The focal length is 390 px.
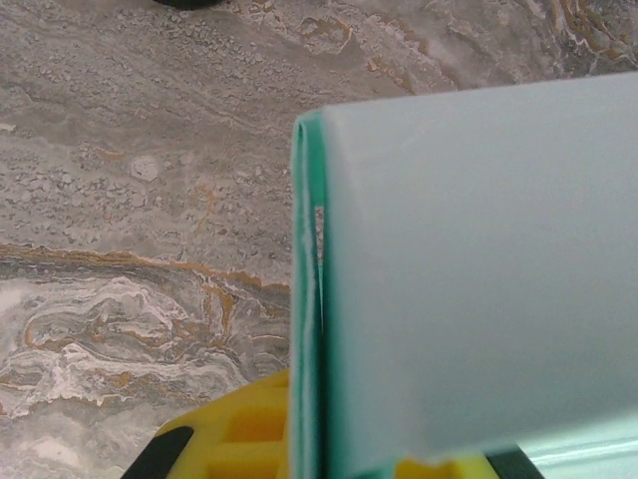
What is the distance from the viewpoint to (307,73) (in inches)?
6.55

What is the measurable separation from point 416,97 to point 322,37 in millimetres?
48

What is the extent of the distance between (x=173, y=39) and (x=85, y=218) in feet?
0.263

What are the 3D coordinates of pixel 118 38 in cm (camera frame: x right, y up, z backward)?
(-8.2, 8.0, -15.4)

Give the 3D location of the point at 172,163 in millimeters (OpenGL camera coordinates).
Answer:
(-61, 31, -158)

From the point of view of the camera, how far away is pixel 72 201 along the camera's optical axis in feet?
0.498

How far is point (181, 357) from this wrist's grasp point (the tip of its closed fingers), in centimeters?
8.9

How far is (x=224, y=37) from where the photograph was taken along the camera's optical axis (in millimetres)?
161

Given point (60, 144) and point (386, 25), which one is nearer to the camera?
point (60, 144)

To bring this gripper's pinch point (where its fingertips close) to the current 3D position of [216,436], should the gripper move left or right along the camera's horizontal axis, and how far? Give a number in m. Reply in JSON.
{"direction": "left", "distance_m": 0.018}

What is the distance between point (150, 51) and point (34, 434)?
0.157m

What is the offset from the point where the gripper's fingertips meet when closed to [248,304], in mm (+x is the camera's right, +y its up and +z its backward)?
(-32, 8, -69)

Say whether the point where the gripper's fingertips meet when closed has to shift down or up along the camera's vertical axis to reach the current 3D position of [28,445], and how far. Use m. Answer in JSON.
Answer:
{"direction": "down", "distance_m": 0.044}

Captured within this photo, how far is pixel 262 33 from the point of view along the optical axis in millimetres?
163

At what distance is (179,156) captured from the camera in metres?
0.158

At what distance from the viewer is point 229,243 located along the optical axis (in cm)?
16.1

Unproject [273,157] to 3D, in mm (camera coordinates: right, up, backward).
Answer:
(-21, 35, -164)

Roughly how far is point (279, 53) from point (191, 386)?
0.469ft

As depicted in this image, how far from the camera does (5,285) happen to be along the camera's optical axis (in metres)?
0.148

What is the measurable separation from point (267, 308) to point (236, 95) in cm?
9.0

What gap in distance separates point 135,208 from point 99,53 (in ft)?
0.206

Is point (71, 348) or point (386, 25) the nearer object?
point (71, 348)

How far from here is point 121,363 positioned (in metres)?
0.154

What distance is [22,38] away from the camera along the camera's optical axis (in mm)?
149

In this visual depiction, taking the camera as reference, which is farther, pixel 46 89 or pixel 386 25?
pixel 386 25
